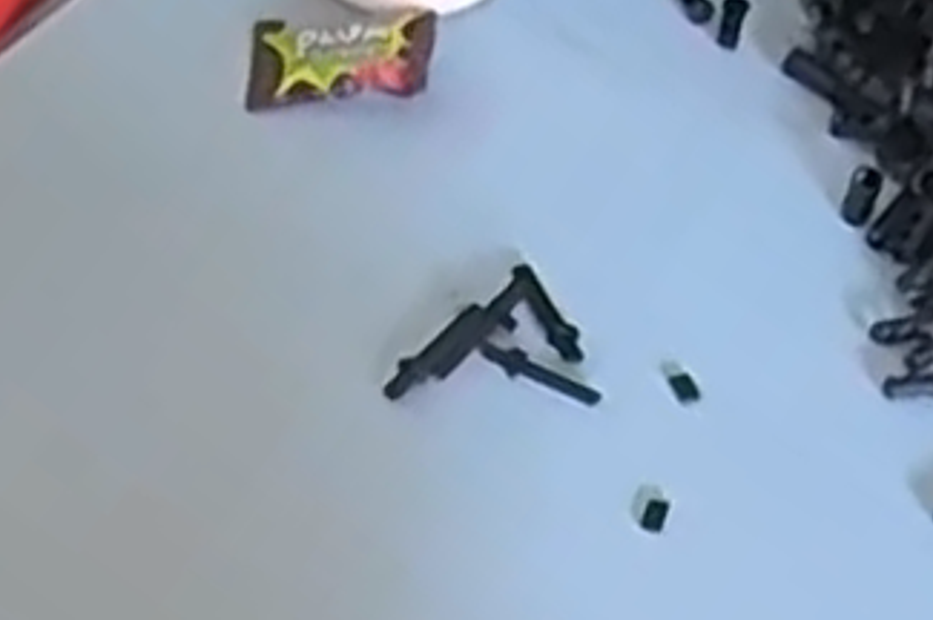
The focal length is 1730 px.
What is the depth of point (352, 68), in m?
0.49
